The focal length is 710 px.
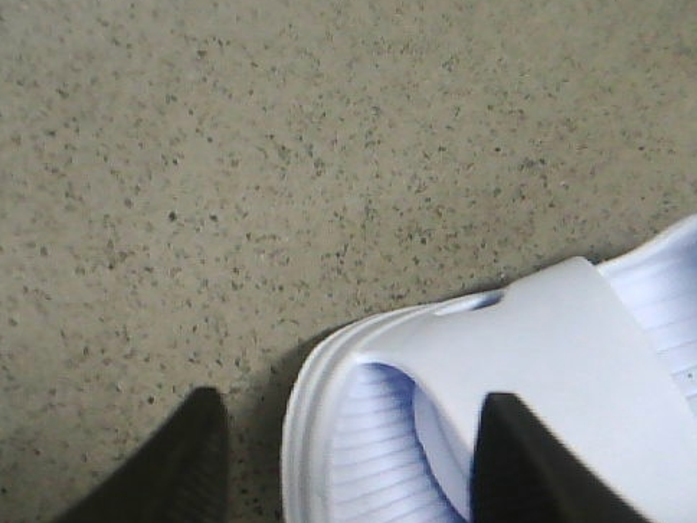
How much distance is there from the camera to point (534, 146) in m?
0.341

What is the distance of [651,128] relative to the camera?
382mm

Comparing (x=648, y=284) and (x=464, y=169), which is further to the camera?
(x=464, y=169)

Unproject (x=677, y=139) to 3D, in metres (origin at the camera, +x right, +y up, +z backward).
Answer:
(0.180, 0.067, -0.386)

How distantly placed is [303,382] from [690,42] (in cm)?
37.7

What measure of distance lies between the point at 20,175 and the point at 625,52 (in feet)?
1.093

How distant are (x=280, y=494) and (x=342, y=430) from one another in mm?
47

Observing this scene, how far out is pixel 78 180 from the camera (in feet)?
0.801

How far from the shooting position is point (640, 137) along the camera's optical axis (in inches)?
14.74

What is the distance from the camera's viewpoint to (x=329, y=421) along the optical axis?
0.609 feet

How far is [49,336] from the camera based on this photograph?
21.6 cm

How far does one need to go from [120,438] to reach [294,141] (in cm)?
13.4

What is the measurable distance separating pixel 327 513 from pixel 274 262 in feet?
0.339

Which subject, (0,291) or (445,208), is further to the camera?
(445,208)

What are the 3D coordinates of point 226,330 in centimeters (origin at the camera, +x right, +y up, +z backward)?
(-4.0, -2.3, -23.8)

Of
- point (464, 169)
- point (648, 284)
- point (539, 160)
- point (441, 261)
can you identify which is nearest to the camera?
point (648, 284)

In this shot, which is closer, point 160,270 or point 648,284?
point 160,270

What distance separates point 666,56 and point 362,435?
1.136 feet

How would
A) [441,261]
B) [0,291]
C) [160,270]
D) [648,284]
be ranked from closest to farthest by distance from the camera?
[0,291], [160,270], [648,284], [441,261]

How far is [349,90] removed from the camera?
1.026 ft

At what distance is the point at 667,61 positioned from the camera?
1.385 ft

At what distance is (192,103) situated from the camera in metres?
0.278

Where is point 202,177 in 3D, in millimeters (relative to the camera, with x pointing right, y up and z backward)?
(-54, 31, -263)
